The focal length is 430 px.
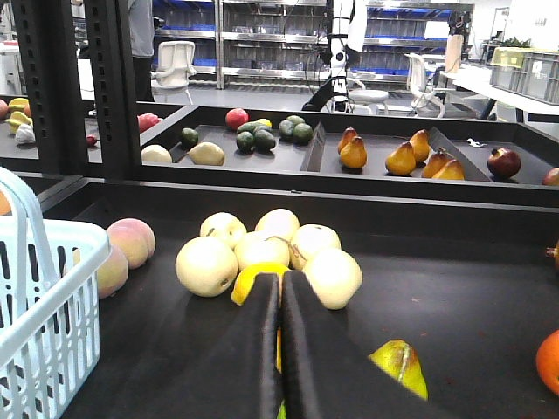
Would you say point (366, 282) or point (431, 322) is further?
point (366, 282)

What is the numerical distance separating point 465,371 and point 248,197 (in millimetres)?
456

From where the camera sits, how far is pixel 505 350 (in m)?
0.527

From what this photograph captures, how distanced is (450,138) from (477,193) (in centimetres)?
71.3

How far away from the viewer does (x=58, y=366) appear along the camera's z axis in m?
0.384

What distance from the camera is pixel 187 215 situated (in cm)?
83.0

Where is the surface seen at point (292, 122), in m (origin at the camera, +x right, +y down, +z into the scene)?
(0.054, -0.248, 1.458)

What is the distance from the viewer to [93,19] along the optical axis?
746 millimetres

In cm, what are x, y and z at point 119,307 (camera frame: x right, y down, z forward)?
(-20.6, 14.7, 57.4)

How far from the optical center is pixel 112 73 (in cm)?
77.9

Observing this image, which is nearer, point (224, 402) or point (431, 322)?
point (224, 402)

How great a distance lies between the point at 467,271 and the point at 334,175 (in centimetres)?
32.4

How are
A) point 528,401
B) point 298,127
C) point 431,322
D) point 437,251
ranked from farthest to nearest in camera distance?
1. point 298,127
2. point 437,251
3. point 431,322
4. point 528,401

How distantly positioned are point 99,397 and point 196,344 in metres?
0.116

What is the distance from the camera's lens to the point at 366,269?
69.2 centimetres

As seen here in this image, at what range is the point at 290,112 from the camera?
1.562 meters

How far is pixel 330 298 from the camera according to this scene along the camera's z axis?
22.04 inches

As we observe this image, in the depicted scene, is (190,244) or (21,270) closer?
(21,270)

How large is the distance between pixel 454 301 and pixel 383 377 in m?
0.609

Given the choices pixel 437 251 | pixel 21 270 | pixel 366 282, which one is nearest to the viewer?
pixel 21 270

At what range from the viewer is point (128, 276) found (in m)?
0.646

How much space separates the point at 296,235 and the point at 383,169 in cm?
58.8

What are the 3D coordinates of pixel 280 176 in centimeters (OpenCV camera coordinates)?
(1.0, -4.0, 90.1)
